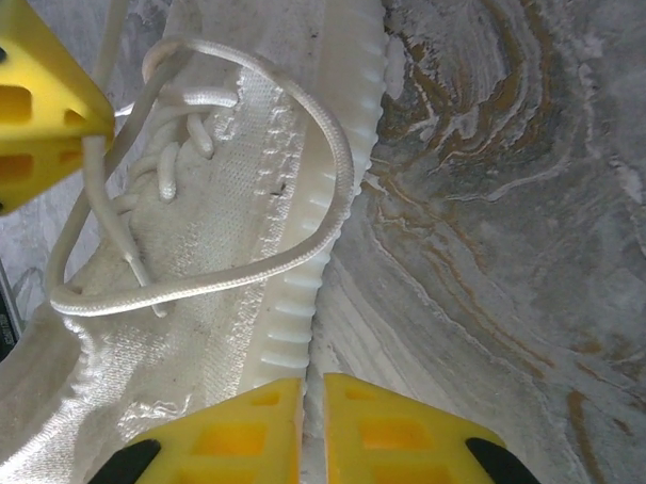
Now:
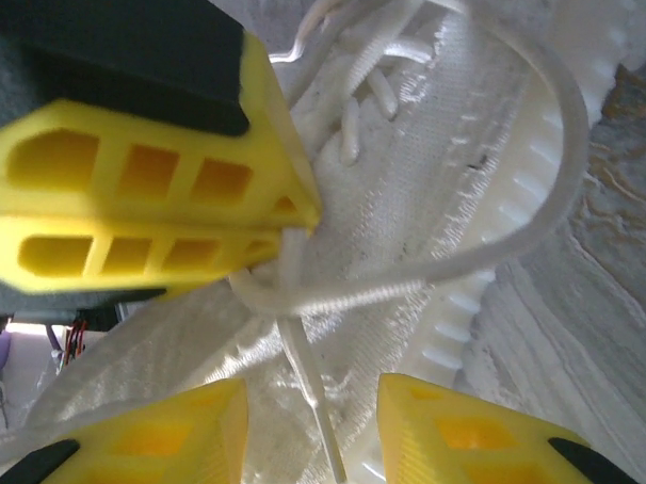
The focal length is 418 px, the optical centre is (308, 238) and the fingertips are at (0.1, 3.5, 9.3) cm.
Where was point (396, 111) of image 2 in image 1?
[212, 150]
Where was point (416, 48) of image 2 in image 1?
[223, 95]
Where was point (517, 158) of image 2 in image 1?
[310, 182]
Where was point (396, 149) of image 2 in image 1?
[215, 183]
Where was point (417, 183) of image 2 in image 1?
[237, 211]
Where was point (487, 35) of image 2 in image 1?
[273, 82]
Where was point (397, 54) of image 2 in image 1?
[209, 102]
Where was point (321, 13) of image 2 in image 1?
[147, 72]
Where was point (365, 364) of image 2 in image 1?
[215, 379]
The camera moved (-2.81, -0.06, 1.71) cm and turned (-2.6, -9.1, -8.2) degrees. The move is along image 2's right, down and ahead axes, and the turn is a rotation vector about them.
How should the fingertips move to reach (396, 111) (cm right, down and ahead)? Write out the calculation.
Match in image 1: (212, 150)
Lens distortion: small
With the camera's turn undone = (212, 150) rotated by (2.6, 9.1, 8.2) degrees = (294, 124)
Parallax in x = 294 - 396 = -102 px
Pixels from centre = 294 - 308 = -14 px
Depth = (focal length * move right - pixels from centre * move ahead) / parallax = (418 * (-2.81) - (-14) * 1.71) / (-102) = (-1174.58 - (-23.94)) / (-102) = -1150.64 / (-102) = 11.3 cm
Right of the camera = (x - centre x) * depth / focal length = (396 - 308) * 11.3 / 418 = 2.4 cm
Down from the camera = (y - centre y) * depth / focal length = (111 - 238) * 11.3 / 418 = -3.4 cm
Offset = (right, down, depth) - fingertips = (2.4, -3.4, 11.3) - (0.1, 3.5, 9.3) = (2.3, -6.9, 2.0) cm
If I closed now, would that point be between the fingertips? no
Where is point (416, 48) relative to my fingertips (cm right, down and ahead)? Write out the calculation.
Match in image 1: (223, 95)
Lens distortion: small
With the camera's turn undone = (223, 95) rotated by (2.6, 9.1, 8.2) degrees = (312, 70)
Parallax in x = 312 - 416 = -104 px
Pixels from centre = 312 - 308 = 4 px
Depth = (focal length * move right - pixels from centre * move ahead) / parallax = (418 * (-2.81) - 4 * 1.71) / (-104) = (-1174.58 - 6.84) / (-104) = -1181.42 / (-104) = 11.4 cm
Right of the camera = (x - centre x) * depth / focal length = (416 - 308) * 11.4 / 418 = 2.9 cm
Down from the camera = (y - centre y) * depth / focal length = (48 - 238) * 11.4 / 418 = -5.2 cm
Offset = (right, down, depth) - fingertips = (2.9, -5.2, 11.4) - (0.1, 3.5, 9.3) = (2.8, -8.7, 2.1) cm
If I closed now, would that point be between the fingertips? no
